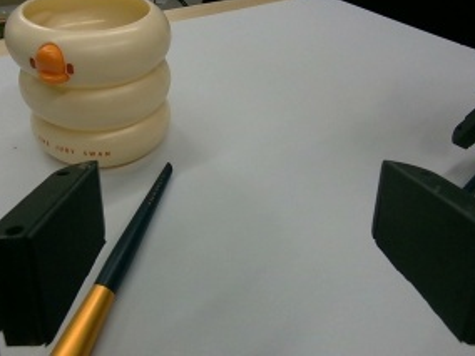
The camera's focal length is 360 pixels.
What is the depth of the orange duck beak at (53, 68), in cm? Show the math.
Physical size ≈ 2.2 cm
Edges: (39, 47), (63, 83)
Size in pixels = sqrt((63 - 39)^2 + (83 - 47)^2) = 43 px
Depth = focal length * physical size / size in pixels = 360 * 2.2 / 43 = 18.4 cm
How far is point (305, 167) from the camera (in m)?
0.266
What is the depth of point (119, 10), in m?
0.258
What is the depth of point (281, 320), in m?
0.180
